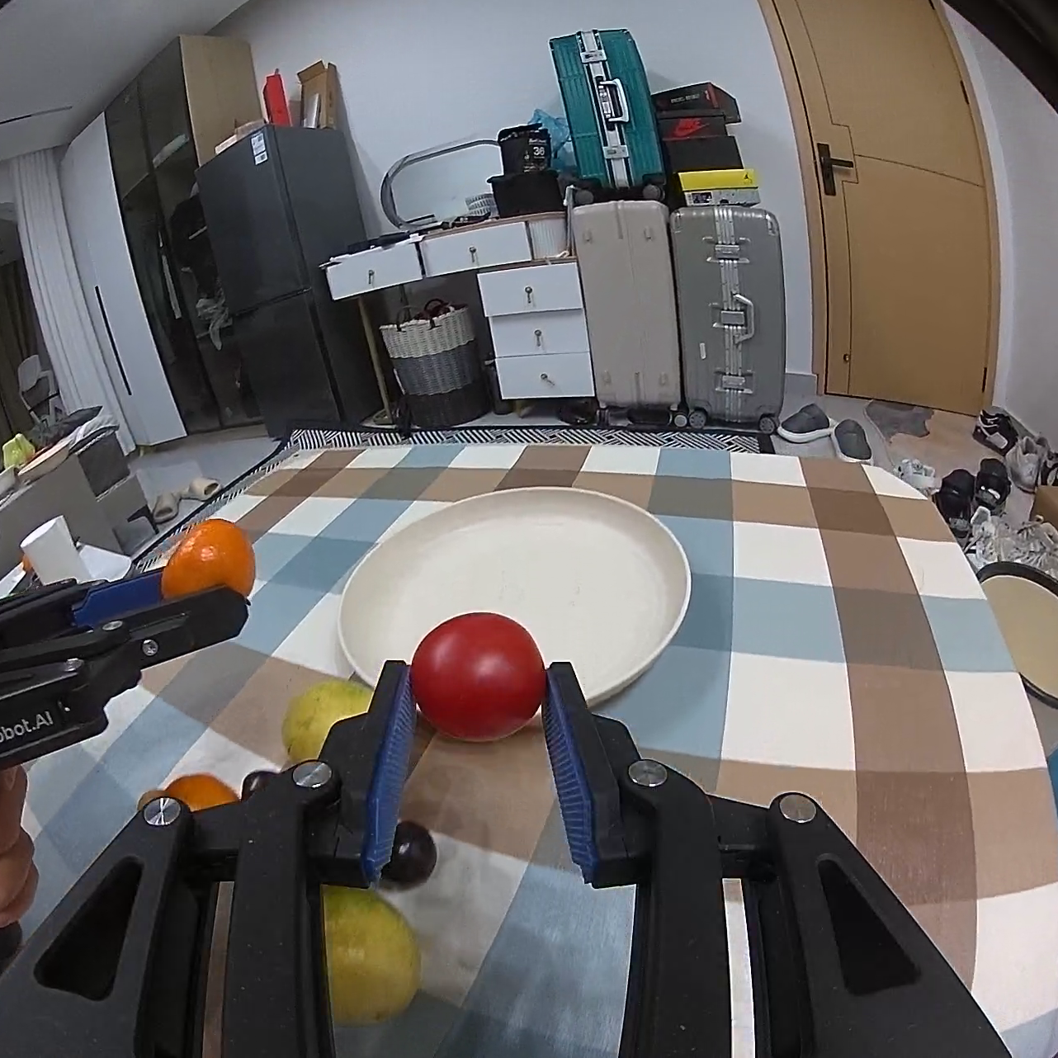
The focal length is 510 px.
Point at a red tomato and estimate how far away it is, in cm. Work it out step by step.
Position in the image: (479, 675)
Edge pixels: (467, 613), (488, 741)
Apparent span = sqrt((488 - 467)^2 + (741 - 613)^2) = 130 px
Actual span: about 3.3 cm
Depth = focal length * actual span / apparent span = 510 * 3.3 / 130 = 12.9 cm
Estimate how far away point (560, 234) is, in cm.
166.1
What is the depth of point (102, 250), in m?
2.507
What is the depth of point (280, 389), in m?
2.599
